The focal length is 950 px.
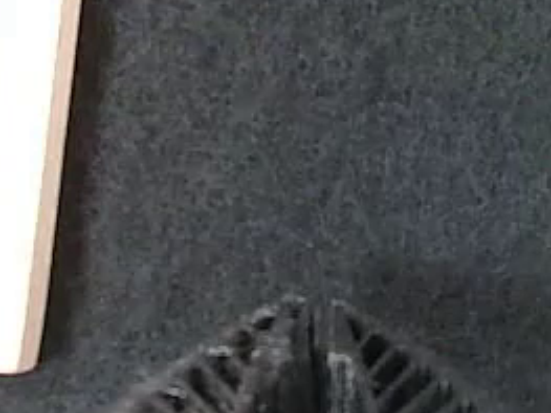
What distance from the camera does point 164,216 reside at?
138 millimetres

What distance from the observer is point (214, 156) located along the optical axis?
138mm

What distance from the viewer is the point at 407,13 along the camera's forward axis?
138mm

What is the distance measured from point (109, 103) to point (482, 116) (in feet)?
0.177

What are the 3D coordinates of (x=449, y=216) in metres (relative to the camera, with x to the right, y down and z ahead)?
(0.025, 0.002, 0.136)

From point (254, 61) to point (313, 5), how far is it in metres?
0.012

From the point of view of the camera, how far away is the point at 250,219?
13.7cm

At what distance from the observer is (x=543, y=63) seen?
0.136m

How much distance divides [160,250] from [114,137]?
1.8 cm

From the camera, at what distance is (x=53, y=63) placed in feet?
0.442

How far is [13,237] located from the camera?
13.3cm

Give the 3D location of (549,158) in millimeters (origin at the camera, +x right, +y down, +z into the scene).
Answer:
(40, -7, 136)

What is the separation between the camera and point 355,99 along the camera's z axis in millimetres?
138

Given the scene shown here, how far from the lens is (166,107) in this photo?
13.9 cm

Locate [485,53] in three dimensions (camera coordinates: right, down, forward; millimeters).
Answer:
(31, -23, 137)

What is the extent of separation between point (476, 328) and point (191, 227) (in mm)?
43

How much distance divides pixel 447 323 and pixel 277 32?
49 millimetres
